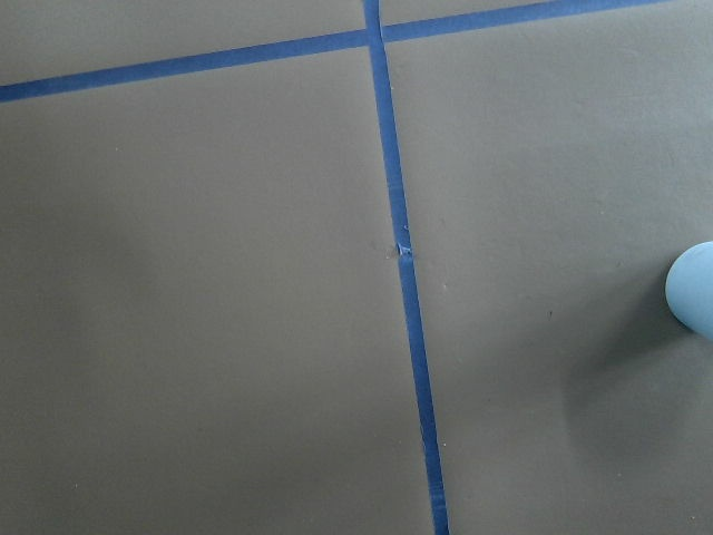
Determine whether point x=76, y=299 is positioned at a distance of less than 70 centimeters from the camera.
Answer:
Yep
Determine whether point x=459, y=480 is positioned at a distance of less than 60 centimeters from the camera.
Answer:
Yep
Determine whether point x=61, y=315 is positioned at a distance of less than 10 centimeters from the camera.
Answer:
Nope
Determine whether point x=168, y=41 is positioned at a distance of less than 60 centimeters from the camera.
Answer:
Yep
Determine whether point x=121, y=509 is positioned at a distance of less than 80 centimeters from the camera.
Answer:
Yep
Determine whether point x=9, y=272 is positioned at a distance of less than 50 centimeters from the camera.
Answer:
Yep
